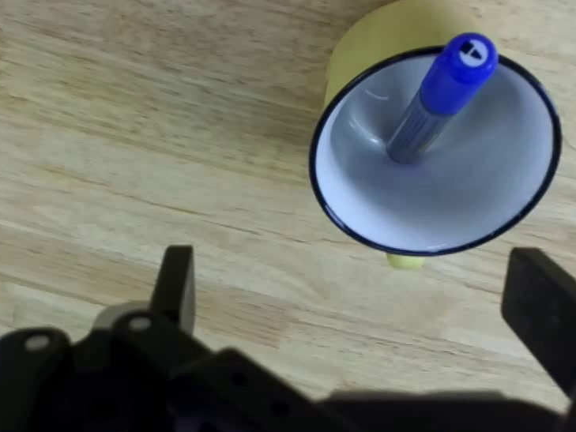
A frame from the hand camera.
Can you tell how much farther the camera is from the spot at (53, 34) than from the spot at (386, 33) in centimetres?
Approx. 6.4 cm.

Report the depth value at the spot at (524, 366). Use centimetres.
Approx. 42.9 cm.

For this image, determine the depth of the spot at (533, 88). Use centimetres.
Approx. 21.5 cm.

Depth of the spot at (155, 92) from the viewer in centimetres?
Approx. 31.9 cm.

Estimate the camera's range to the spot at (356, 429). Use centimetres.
Approx. 8.0 cm.

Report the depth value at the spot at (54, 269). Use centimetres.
Approx. 40.9 cm.

